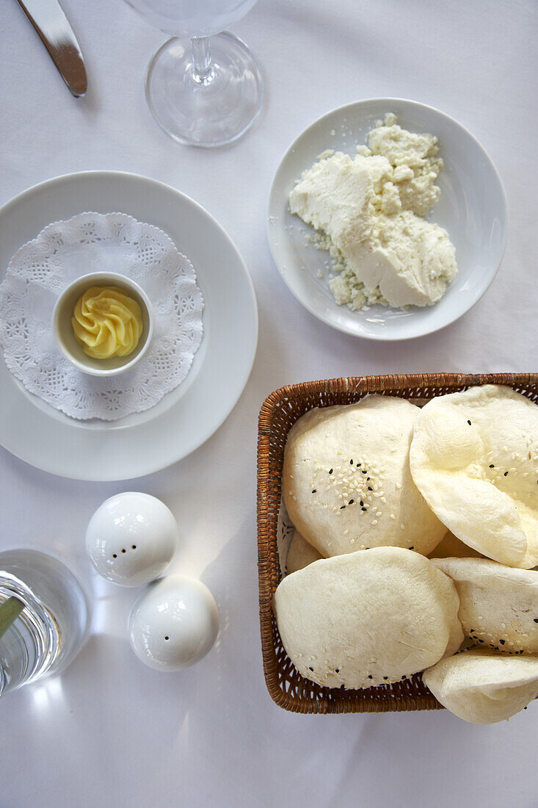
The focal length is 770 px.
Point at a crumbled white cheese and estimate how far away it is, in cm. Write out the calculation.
Location: (379, 219)
Edge pixels: (370, 132), (399, 305)
Size in pixels = sqrt((399 - 370)**2 + (305 - 132)**2) = 175 px
Real size ~ 11.6 cm
Depth = focal length * real size / size in pixels = 770 * 11.6 / 175 = 51.0 cm
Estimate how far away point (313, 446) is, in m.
0.47
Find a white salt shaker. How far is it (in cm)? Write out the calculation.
Location: (131, 538)
Edge pixels: (110, 580), (153, 497)
Size in pixels = sqrt((153 - 110)**2 + (580 - 497)**2) = 93 px
Real size ~ 5.7 cm
Depth = focal length * real size / size in pixels = 770 * 5.7 / 93 = 47.2 cm
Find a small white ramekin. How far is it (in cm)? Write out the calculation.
Location: (69, 333)
Edge pixels: (97, 374), (102, 272)
Size in pixels = sqrt((102 - 97)**2 + (374 - 272)**2) = 102 px
Real size ~ 6.5 cm
Depth = focal length * real size / size in pixels = 770 * 6.5 / 102 = 49.1 cm
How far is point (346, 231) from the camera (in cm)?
49.5
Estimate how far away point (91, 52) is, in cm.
52.7
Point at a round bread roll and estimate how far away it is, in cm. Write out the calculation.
Location: (368, 618)
Edge pixels: (279, 626), (456, 608)
Size in pixels = sqrt((456 - 279)**2 + (626 - 608)**2) = 178 px
Real size ~ 9.9 cm
Depth = focal length * real size / size in pixels = 770 * 9.9 / 178 = 42.8 cm
